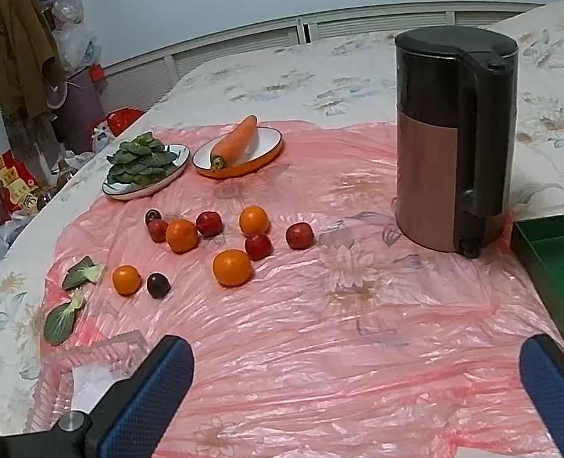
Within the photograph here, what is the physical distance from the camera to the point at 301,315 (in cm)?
37.0

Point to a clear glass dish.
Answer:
(79, 368)

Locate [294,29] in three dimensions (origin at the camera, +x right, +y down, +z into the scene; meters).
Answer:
(0.031, -1.083, 1.931)

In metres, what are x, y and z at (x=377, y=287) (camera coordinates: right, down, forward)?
(0.095, 0.059, 0.380)

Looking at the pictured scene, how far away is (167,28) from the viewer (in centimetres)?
198.0

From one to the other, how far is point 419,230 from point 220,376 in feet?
0.90

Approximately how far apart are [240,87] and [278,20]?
1.07m

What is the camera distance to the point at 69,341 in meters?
0.42

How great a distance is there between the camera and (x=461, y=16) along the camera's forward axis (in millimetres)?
1709

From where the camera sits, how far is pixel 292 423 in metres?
0.27

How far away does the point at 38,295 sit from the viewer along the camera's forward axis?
0.51m

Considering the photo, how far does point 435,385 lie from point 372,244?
0.20m

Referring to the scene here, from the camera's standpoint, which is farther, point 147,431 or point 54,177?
point 54,177

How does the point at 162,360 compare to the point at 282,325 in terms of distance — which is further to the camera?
the point at 282,325

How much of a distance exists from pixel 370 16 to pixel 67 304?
1.97 meters

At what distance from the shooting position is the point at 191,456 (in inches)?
10.44

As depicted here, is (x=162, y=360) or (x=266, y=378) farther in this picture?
(x=266, y=378)

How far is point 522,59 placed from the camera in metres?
0.85
